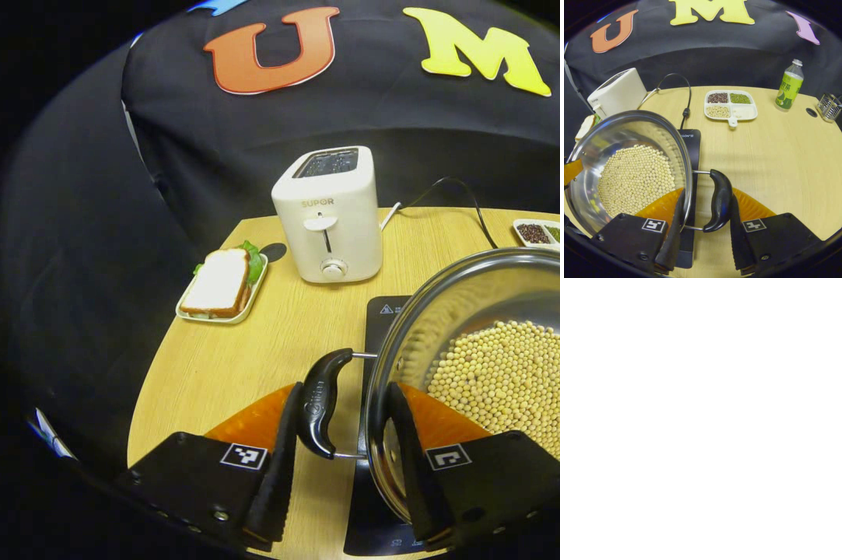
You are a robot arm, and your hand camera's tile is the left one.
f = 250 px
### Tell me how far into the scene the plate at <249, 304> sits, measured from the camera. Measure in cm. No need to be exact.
33

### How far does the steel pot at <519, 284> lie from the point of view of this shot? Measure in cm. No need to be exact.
13

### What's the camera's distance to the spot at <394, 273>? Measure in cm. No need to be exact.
31

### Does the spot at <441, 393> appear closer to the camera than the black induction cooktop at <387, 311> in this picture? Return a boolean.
True

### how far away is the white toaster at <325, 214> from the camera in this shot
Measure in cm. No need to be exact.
25

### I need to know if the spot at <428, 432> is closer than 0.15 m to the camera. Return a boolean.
True

